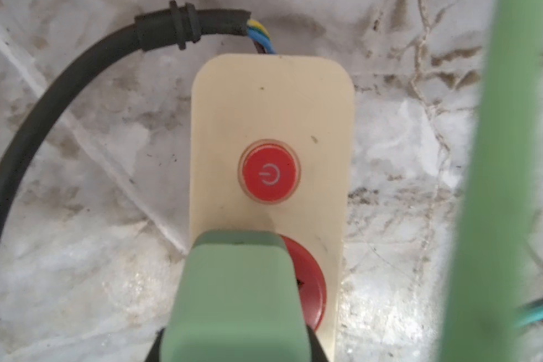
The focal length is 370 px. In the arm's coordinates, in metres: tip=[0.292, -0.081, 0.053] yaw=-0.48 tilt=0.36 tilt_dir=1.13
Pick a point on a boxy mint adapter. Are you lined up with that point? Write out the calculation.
Boxy mint adapter: at (238, 308)
Where the gripper would land: (237, 345)
Offset right in the picture ≈ 0.001 m
Offset up in the picture ≈ 0.023 m
Picture right, in the arm's axes = (cos(yaw), sin(yaw)) = (cos(-0.48), sin(-0.48)) = (0.887, -0.462)
Picture up, in the arm's axes = (-sin(yaw), cos(yaw)) = (0.462, 0.887)
Move = offset right × picture right + offset up × picture up = 0.001 × (0.887, -0.462) + 0.023 × (0.462, 0.887) = (0.012, 0.020) m
Goal = tip + move = (0.292, -0.081) + (0.012, 0.020) = (0.304, -0.061) m
Distance to move = √(0.012² + 0.020²) = 0.023 m
Lined up (within 0.02 m)? 0.023 ≥ 0.02, so no
